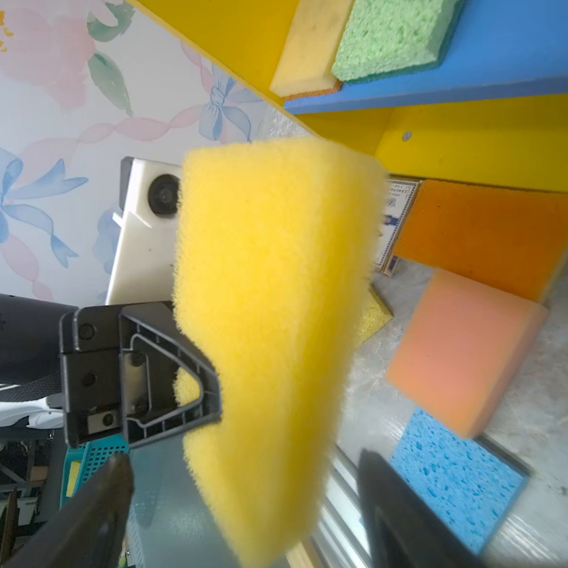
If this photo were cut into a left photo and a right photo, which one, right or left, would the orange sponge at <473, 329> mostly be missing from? Left
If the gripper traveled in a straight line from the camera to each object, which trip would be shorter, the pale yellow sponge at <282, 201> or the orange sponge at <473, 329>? The pale yellow sponge
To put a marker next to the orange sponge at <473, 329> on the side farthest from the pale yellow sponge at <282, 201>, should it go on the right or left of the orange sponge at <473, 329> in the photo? Right
